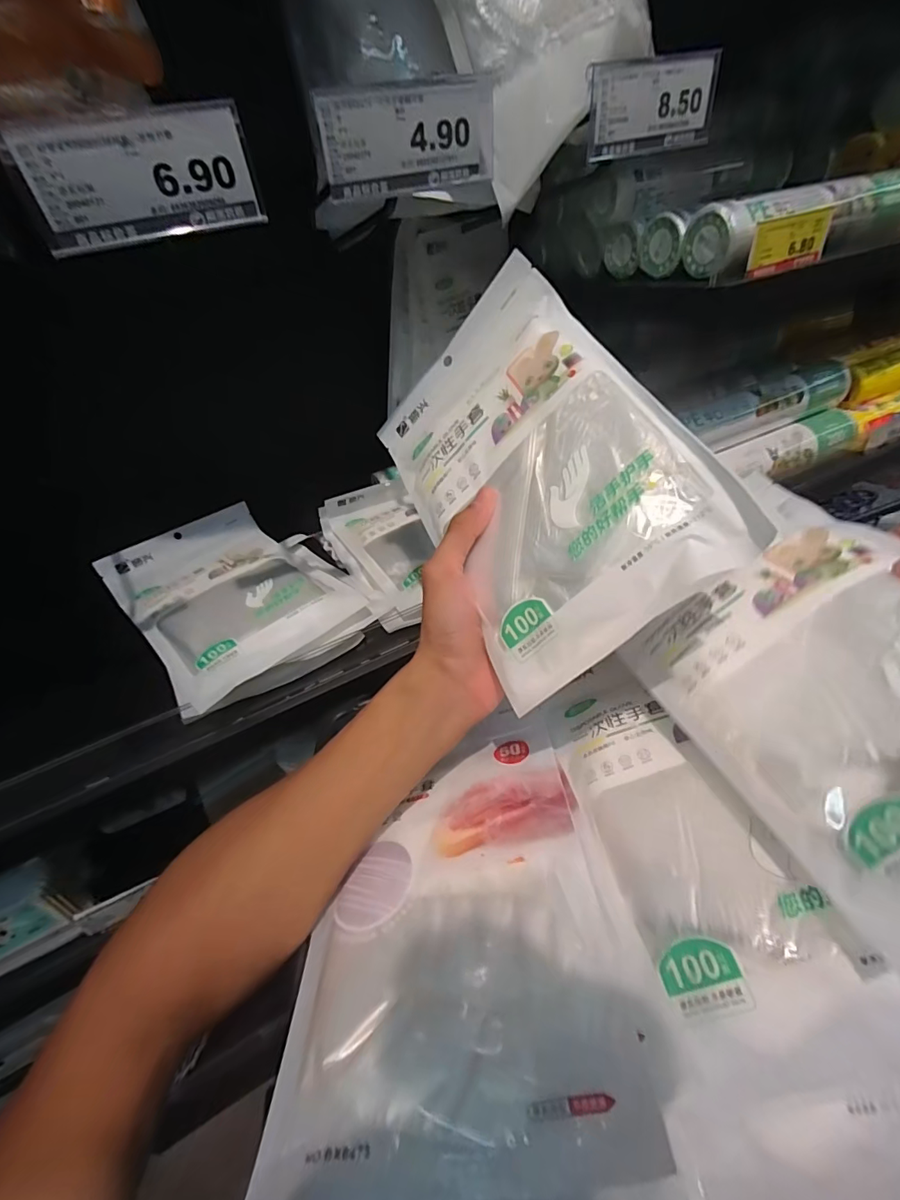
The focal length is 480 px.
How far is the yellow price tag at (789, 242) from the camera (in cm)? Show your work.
Endpoints: (745, 277), (834, 208)
Real size ≈ 9.7 cm
Size in pixels = √((834 − 745)² + (277 − 208)²) = 113 px
Depth = focal length × real size ÷ size in pixels = 480 × 9.7 ÷ 113 = 41.2 cm
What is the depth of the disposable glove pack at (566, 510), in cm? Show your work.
Endpoints: (512, 252), (727, 573)
Real size ≈ 24.3 cm
Size in pixels = √((727 − 512)² + (573 − 252)²) = 386 px
Depth = focal length × real size ÷ size in pixels = 480 × 24.3 ÷ 386 = 30.2 cm
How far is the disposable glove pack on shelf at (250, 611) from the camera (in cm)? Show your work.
Endpoints: (172, 692), (370, 601)
Real size ≈ 21.0 cm
Size in pixels = √((370 − 172)² + (692 − 601)²) = 218 px
Depth = focal length × real size ÷ size in pixels = 480 × 21.0 ÷ 218 = 46.2 cm
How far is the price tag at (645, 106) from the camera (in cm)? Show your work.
Endpoints: (589, 107), (712, 106)
Real size ≈ 7.8 cm
Size in pixels = √((712 − 589)² + (107 − 106)²) = 123 px
Depth = focal length × real size ÷ size in pixels = 480 × 7.8 ÷ 123 = 30.4 cm
